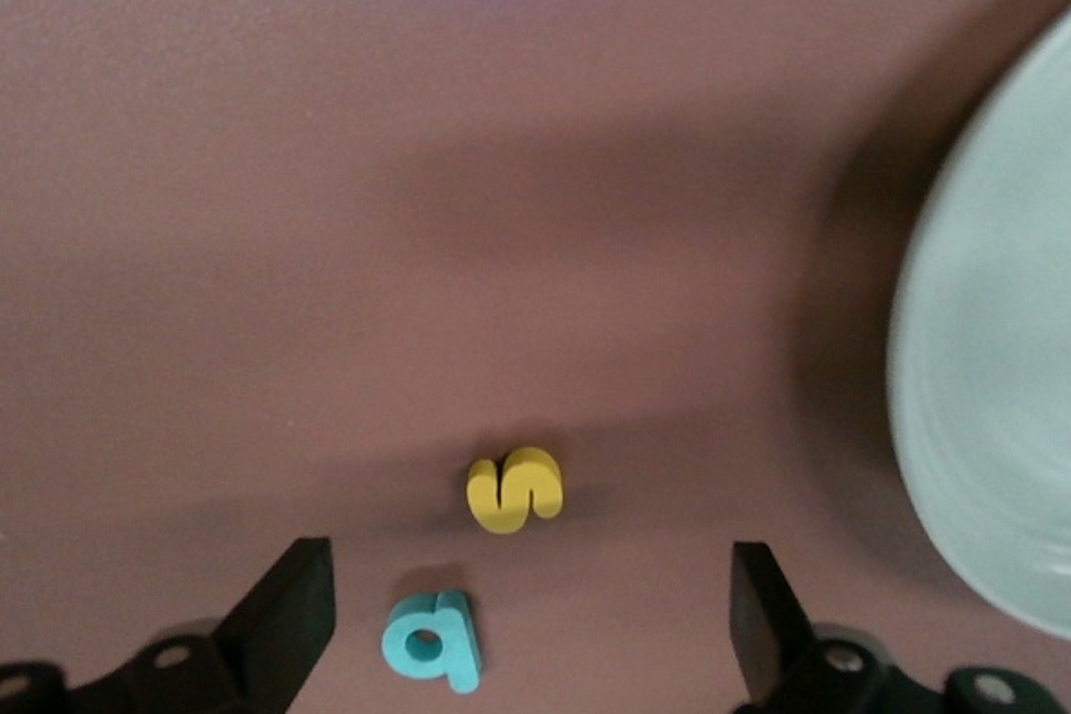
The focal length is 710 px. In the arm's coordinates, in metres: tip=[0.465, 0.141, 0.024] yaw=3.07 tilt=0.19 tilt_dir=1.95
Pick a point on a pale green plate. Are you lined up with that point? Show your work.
Pale green plate: at (1017, 411)
Going straight down, the gripper lands at: (536, 504)
Error right in the picture ≈ 0.134 m
Error up in the picture ≈ 0.020 m
Picture right, in the arm's axes = (cos(yaw), sin(yaw)) = (cos(3.07), sin(3.07)) = (-0.997, 0.072)
Picture up, in the arm's axes = (-sin(yaw), cos(yaw)) = (-0.072, -0.997)
Move = error right × picture right + error up × picture up = 0.134 × (-0.997, 0.072) + 0.020 × (-0.072, -0.997) = (-0.135, -0.010) m
New position = tip + move = (0.465, 0.141) + (-0.135, -0.010) = (0.330, 0.131) m
Length of the move = √((-0.135)² + (-0.010)²) = 0.135 m
Lined up (within 0.02 m)? 0.135 ≥ 0.02, so no
